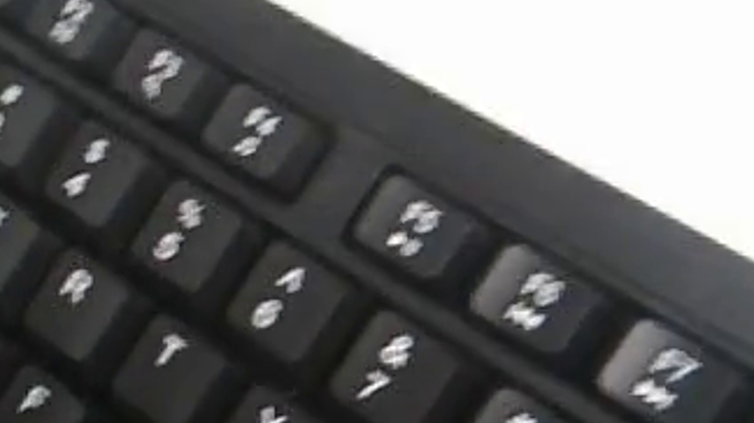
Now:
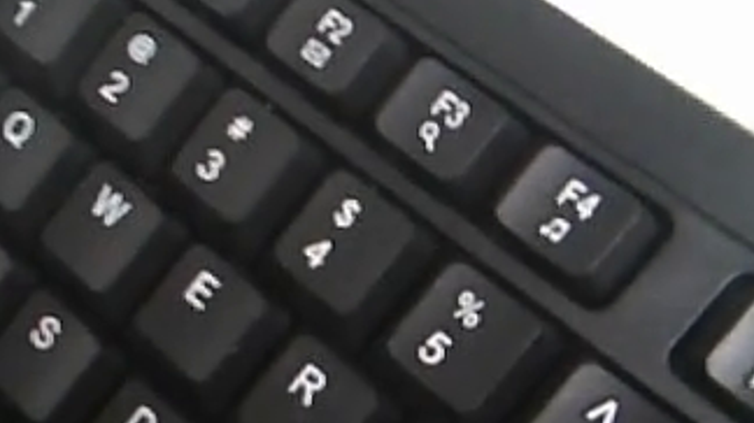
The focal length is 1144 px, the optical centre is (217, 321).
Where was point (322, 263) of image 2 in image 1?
[73, 190]
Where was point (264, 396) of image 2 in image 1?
[36, 297]
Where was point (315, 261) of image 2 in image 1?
[68, 189]
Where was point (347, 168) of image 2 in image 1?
[91, 117]
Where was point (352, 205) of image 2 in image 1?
[93, 143]
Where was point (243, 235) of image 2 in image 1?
[15, 176]
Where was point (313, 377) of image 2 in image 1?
[72, 278]
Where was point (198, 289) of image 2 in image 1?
out of view
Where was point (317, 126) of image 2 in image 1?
[67, 87]
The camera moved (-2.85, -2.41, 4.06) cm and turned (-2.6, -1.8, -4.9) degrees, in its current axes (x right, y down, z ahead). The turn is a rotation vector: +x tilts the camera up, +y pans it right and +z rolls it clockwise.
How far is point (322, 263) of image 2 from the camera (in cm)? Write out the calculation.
In image 1: (73, 190)
Lens distortion: small
Corrected for the turn = (73, 190) rotated by (2.6, 1.8, 4.9) degrees = (122, 127)
Disparity in x = 122 - 322 = -200 px
Pixels from centre = 122 - 217 = -95 px
Depth = (focal length * move right - pixels from centre * move ahead) / disparity = (1144 * (-2.85) - (-95) * 4.06) / (-200) = (-3260.4 - (-385.7)) / (-200) = -2874.7 / (-200) = 14.4 cm
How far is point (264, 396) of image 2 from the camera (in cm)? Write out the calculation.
In image 1: (36, 297)
Lens distortion: small
Corrected for the turn = (36, 297) rotated by (2.6, 1.8, 4.9) degrees = (77, 231)
Disparity in x = 77 - 264 = -187 px
Pixels from centre = 77 - 217 = -140 px
Depth = (focal length * move right - pixels from centre * move ahead) / disparity = (1144 * (-2.85) - (-140) * 4.06) / (-187) = (-3260.4 - (-568.4)) / (-187) = -2692 / (-187) = 14.4 cm
